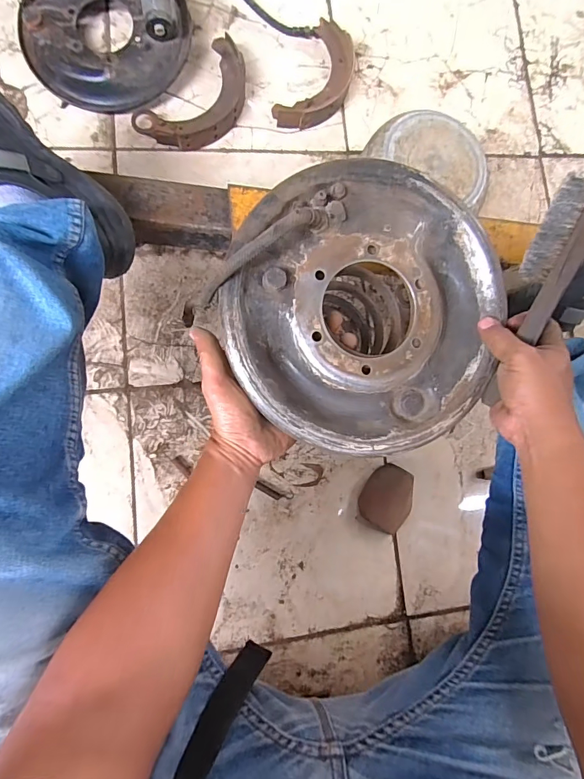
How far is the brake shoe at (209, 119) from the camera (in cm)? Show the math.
Opposite edges: (136, 132), (235, 43)
Actual span parallel to the image plane ≈ 22.6 cm
Span in the image = √((235 - 136)² + (132 - 43)²) = 133 px
Focal length ≈ 410 px
Depth = focal length · actual span / span in the image = 410 · 22.6 / 133 = 69.7 cm
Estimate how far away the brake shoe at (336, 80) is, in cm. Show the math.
Opposite edges: (336, 24), (282, 128)
Actual span parallel to the image plane ≈ 21.1 cm
Span in the image = √((336 - 282)² + (128 - 24)²) = 117 px
Depth = focal length · actual span / span in the image = 410 · 21.1 / 117 = 73.9 cm
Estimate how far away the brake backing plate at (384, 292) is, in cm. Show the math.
Opposite edges: (260, 201), (470, 411)
Actual span parallel to the image plane ≈ 27.3 cm
Span in the image = √((470 - 260)² + (411 - 201)²) = 297 px
Depth = focal length · actual span / span in the image = 410 · 27.3 / 297 = 37.7 cm
